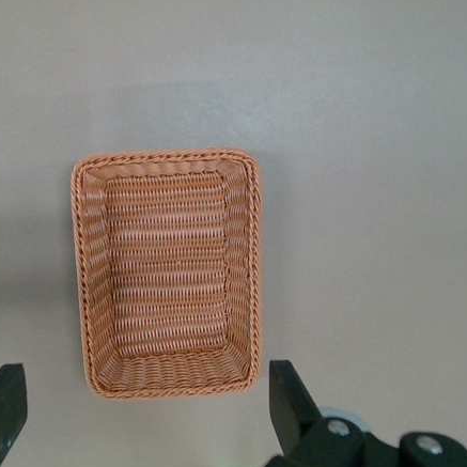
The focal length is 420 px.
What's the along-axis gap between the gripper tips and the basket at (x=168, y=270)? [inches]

Around 17.1 in to go.

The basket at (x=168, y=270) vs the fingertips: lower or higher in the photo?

In the photo, the basket at (x=168, y=270) appears higher than the fingertips.

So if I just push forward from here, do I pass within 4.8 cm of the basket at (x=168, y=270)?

No.

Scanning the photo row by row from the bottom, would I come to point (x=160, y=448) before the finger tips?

Yes.

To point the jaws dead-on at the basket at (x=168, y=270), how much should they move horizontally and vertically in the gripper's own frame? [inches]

Go 0.2 in to the right and 2.6 in down.

